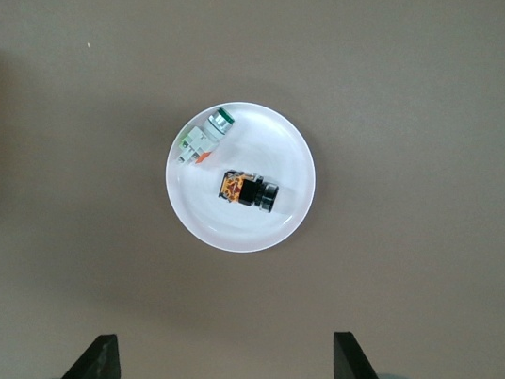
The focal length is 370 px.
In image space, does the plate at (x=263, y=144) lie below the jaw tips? No.
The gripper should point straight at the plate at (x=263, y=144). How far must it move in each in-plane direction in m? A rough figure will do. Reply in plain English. Move 0.03 m to the right and 0.10 m up.
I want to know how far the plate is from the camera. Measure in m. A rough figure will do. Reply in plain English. It's about 0.44 m away.
